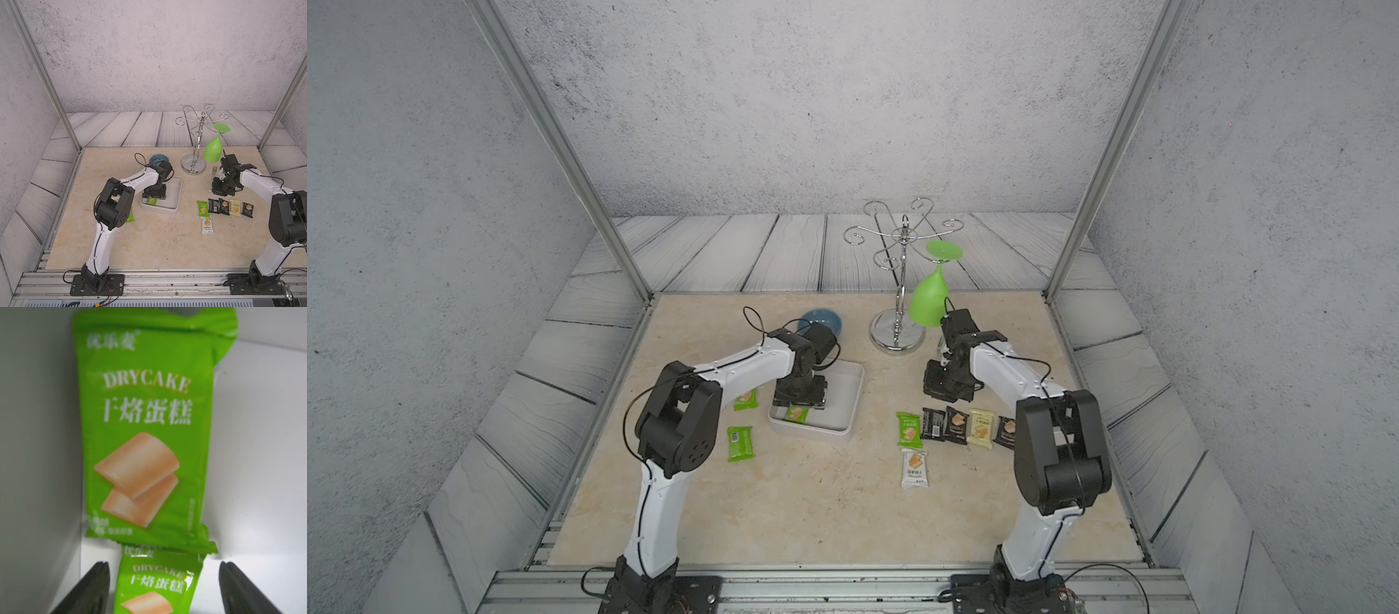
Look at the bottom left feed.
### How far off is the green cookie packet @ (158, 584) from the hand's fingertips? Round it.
1 cm

